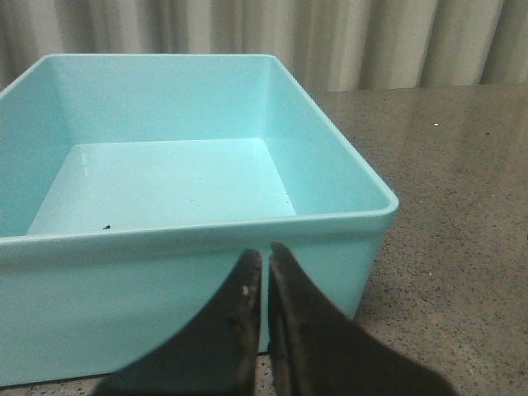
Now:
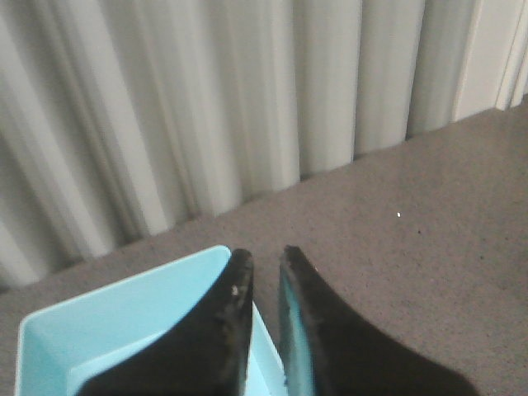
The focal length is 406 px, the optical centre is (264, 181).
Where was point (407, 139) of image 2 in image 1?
[482, 84]
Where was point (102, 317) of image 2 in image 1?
[132, 94]
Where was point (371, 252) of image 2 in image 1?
[431, 138]
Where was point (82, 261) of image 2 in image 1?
hidden
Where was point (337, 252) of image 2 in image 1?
[391, 133]
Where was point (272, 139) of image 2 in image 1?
[341, 23]
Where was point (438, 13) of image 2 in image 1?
out of view
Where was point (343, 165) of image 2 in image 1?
[409, 84]
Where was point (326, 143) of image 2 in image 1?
[396, 52]
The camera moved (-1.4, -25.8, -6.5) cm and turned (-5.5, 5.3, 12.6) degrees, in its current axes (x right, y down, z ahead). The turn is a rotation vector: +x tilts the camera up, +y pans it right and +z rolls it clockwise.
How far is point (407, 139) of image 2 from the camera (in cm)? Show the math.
In image 1: (482, 84)
Lens distortion: small
Without the rotation = (482, 84) rotated by (5.5, -5.3, -12.6) degrees = (412, 6)
Disparity in y = 6 - 139 = -133 px
Pixels from centre = 6 - 181 = -175 px
Depth = (focal length * move down - pixels from centre * move ahead) / disparity = (406 * (-25.8) - (-175) * (-6.5)) / (-133) = (-10474.8 - 1137.5) / (-133) = -11612.3 / (-133) = 87.3 cm
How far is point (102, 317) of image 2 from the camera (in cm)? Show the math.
In image 1: (132, 94)
Lens distortion: small
Without the rotation = (132, 94) rotated by (5.5, -5.3, -12.6) degrees = (64, 86)
Disparity in y = 86 - 317 = -231 px
Pixels from centre = 86 - 181 = -95 px
Depth = (focal length * move down - pixels from centre * move ahead) / disparity = (406 * (-25.8) - (-95) * (-6.5)) / (-231) = (-10474.8 - 617.5) / (-231) = -11092.3 / (-231) = 48.0 cm
